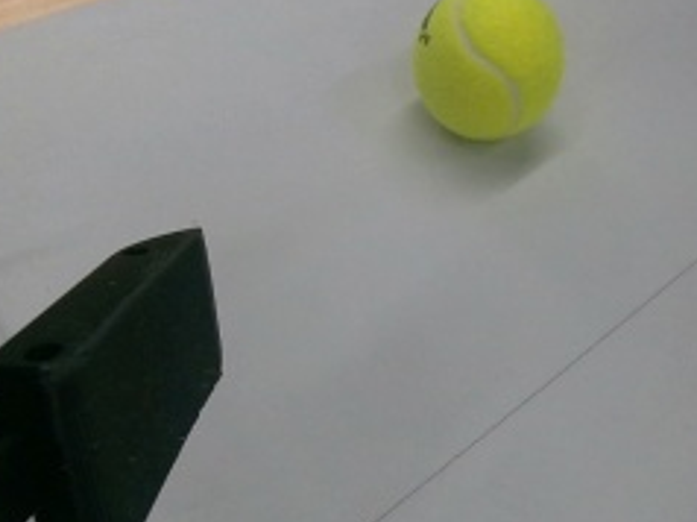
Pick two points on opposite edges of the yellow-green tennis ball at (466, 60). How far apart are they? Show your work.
True span ~ 6.3 cm
Edge pixels: (414, 60), (563, 60)
Apparent span = 563 - 414 = 149 px
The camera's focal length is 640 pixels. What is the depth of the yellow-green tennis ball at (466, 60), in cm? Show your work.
Depth = focal length * true span / apparent span = 640 * 6.3 / 149 = 27.1 cm
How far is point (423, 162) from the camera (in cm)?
29.0
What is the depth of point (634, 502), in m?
0.22
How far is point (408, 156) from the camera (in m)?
0.29
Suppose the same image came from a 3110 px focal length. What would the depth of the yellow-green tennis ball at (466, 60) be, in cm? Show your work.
Depth = focal length * true span / apparent span = 3110 * 6.3 / 149 = 131.5 cm
